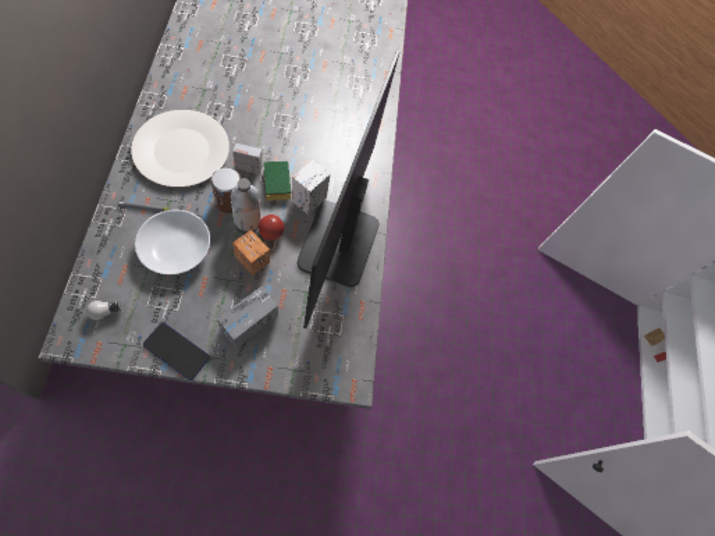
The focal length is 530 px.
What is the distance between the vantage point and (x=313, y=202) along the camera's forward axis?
1380mm

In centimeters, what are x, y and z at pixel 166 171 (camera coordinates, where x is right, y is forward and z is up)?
(-52.2, 139.9, 26.2)

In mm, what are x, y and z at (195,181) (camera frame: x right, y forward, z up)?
(-436, 1385, 232)

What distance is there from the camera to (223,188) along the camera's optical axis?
1.283m

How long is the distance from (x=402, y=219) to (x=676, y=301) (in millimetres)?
1048

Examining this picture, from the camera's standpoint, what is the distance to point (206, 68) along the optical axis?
1576 mm

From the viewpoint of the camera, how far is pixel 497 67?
8.538 ft

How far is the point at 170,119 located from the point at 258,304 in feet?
2.108

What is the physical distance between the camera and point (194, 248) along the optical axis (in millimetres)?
1320

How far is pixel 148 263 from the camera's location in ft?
4.136

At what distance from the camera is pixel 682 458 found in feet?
4.024

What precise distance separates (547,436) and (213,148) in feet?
4.805

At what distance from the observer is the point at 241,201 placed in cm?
123.5

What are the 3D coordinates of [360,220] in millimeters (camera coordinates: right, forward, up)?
(7, 1415, 128)

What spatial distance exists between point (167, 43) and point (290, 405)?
123.8cm

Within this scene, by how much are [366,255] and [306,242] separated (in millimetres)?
159

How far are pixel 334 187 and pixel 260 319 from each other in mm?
458

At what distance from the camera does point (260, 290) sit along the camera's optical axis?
122.9 centimetres
